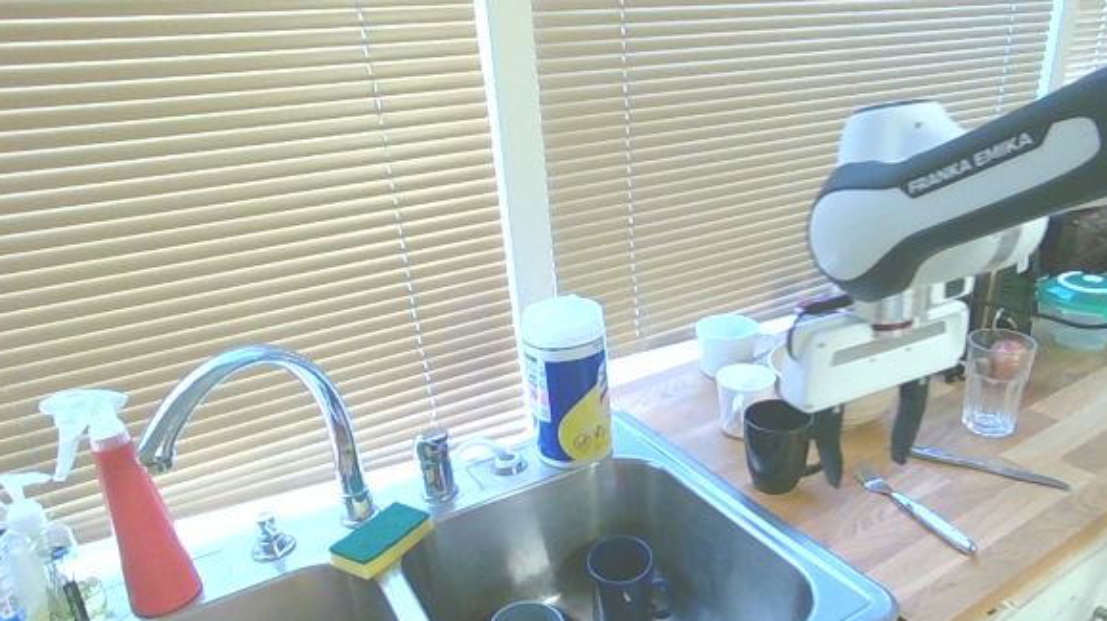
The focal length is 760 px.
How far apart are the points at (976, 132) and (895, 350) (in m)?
0.289
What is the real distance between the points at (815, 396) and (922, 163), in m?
0.253
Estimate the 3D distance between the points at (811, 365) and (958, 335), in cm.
17.3
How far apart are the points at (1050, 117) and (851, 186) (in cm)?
13.5
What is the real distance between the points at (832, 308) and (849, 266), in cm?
14.1
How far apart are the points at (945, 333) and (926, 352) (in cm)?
2.7
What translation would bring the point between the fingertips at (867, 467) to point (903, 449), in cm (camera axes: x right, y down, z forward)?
3.8, -1.6, 0.5
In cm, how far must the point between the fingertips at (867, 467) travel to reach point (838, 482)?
4.7
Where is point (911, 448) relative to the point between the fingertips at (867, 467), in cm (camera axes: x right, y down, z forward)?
4.5, -1.9, 0.2
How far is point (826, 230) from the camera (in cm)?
53.2
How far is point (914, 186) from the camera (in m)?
0.473
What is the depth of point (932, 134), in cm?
57.8
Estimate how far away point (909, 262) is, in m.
0.496
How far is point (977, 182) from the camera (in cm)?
43.9
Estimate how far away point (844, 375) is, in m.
0.674
